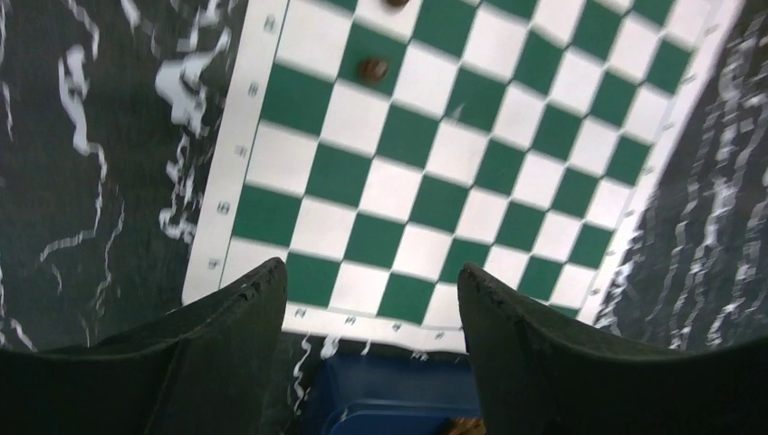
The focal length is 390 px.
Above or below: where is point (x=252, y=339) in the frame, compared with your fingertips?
below
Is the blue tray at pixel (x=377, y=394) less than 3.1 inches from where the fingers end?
no
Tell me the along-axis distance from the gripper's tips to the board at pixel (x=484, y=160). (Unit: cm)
~12.7 centimetres
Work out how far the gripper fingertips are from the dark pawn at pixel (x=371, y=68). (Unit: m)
~0.127 metres
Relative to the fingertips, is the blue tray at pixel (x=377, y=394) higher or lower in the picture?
lower
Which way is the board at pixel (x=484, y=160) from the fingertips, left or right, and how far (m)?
0.078 metres right
